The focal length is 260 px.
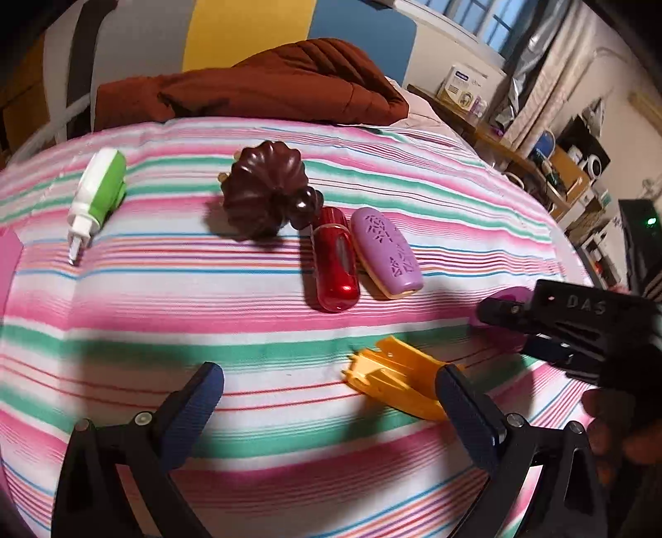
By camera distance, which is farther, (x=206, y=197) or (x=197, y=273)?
(x=206, y=197)

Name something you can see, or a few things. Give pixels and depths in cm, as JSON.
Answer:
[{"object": "rust-brown quilt", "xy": [269, 83], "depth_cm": 24.4}, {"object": "red capsule-shaped case", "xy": [335, 265], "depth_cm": 14.4}, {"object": "striped bedspread", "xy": [206, 289], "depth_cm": 13.5}, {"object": "lilac oval case", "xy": [387, 252], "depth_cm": 16.0}, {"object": "dark brown fluted mould", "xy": [265, 190], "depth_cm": 13.9}]

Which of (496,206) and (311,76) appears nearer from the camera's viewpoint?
(311,76)

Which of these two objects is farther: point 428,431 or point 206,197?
point 206,197

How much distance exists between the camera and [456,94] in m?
0.733

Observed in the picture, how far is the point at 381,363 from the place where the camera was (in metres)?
0.134

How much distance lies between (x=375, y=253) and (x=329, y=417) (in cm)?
10.2

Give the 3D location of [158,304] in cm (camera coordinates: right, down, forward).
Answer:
(-9.6, 0.9, 12.0)

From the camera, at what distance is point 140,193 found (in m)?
0.157

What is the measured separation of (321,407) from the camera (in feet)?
0.386

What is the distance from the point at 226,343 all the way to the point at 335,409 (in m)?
0.066

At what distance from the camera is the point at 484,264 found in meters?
0.228

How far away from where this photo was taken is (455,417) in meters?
0.084

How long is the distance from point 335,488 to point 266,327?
92 millimetres

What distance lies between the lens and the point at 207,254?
0.482 feet

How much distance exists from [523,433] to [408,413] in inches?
3.11

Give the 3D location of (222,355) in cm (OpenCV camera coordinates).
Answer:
(-5.4, 3.4, 11.8)

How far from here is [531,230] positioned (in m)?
0.338
